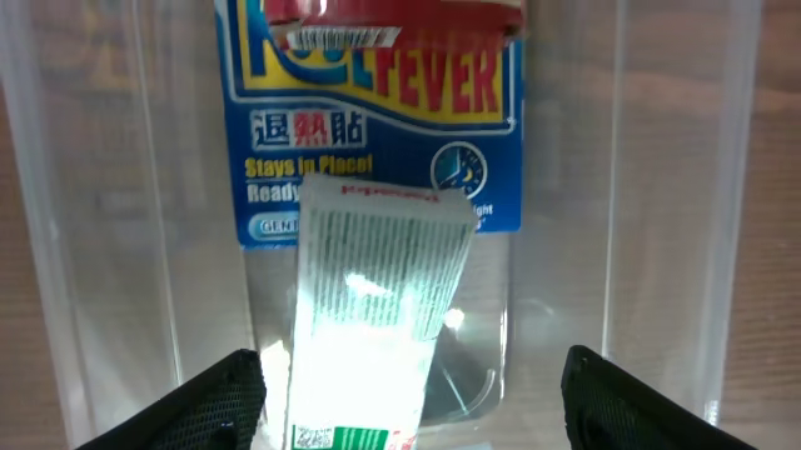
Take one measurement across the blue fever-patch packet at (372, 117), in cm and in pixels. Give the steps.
True span ≈ 10.0 cm
Opposite edges: (227, 125), (522, 109)
Span in pixels = √((522 − 227)² + (125 − 109)²) = 295 px
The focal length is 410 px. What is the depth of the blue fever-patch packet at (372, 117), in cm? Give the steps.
Depth = focal length × true span ÷ span in pixels = 410 × 10.0 ÷ 295 = 13.9 cm
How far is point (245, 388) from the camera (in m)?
0.088
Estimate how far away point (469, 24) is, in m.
0.110
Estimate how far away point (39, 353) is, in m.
0.163
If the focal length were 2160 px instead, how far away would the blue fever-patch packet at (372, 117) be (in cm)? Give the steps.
Depth = focal length × true span ÷ span in pixels = 2160 × 10.0 ÷ 295 = 73.2 cm
